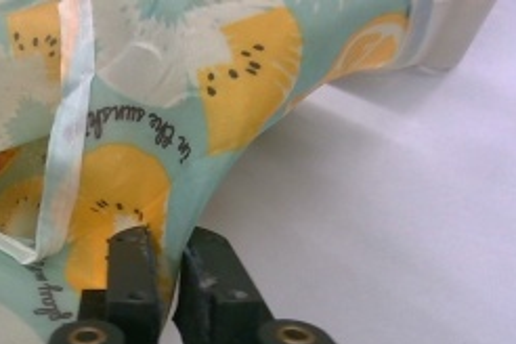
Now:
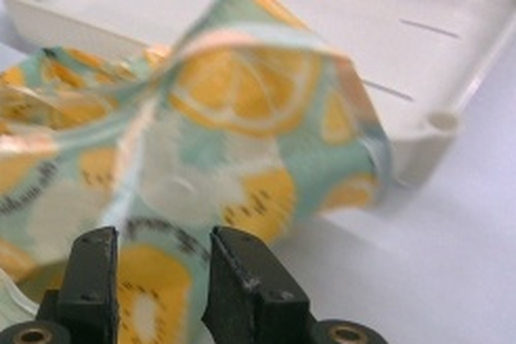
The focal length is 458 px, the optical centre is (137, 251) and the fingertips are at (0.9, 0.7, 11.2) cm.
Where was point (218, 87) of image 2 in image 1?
out of view
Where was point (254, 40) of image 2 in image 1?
out of view
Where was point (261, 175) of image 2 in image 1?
[250, 15]
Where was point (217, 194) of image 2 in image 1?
[192, 52]
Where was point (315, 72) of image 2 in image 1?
out of view
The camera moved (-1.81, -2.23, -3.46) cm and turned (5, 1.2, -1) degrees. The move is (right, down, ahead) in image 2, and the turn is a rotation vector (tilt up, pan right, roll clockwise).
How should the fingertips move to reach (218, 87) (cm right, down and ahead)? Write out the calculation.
Same point in image 1: out of view, so can't triangulate
Estimated depth ≈ 14.5 cm
Right of the camera = (x - centre x) · depth / focal length = (218 - 137) · 14.5 / 458 = 2.6 cm
Down from the camera = (y - centre y) · depth / focal length = (87 - 251) · 14.5 / 458 = -5.2 cm
From the fingertips = (right, down, depth) - fingertips = (2.6, -5.2, 14.5) - (0.9, 0.7, 11.2) = (1.7, -5.9, 3.3) cm
Between the fingers? no
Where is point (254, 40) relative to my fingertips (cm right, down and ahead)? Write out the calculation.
Same point in image 1: out of view, so can't triangulate
Estimated depth ≈ 14.0 cm
Right of the camera = (x - centre x) · depth / focal length = (254 - 137) · 14.0 / 458 = 3.6 cm
Down from the camera = (y - centre y) · depth / focal length = (40 - 251) · 14.0 / 458 = -6.4 cm
From the fingertips = (right, down, depth) - fingertips = (3.6, -6.4, 14.0) - (0.9, 0.7, 11.2) = (2.7, -7.1, 2.8) cm
Between the fingers? no
